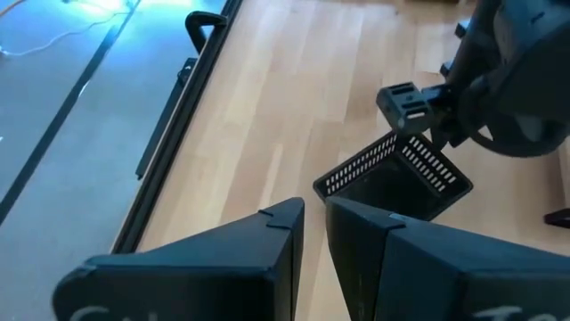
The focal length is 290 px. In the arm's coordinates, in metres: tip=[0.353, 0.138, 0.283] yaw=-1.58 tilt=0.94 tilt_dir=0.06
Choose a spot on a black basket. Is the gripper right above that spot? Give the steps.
Black basket: at (401, 178)
Going straight down, the gripper lands at: (319, 310)
Gap right in the picture ≈ 0.123 m
Gap up in the picture ≈ 0.160 m
Picture right, in the arm's axes = (cos(yaw), sin(yaw)) = (cos(-1.58), sin(-1.58)) = (-0.009, -1.000)
Picture up, in the arm's axes = (-sin(yaw), cos(yaw)) = (1.000, -0.009)
Move = gap right × picture right + gap up × picture up = 0.123 × (-0.009, -1.000) + 0.160 × (1.000, -0.009) = (0.159, -0.124) m
Goal = tip + move = (0.353, 0.138) + (0.159, -0.124) = (0.512, 0.014) m
Length of the move = √(0.159² + (-0.124)²) = 0.202 m
Lined up (within 0.02 m)? 0.202 ≥ 0.02, so no
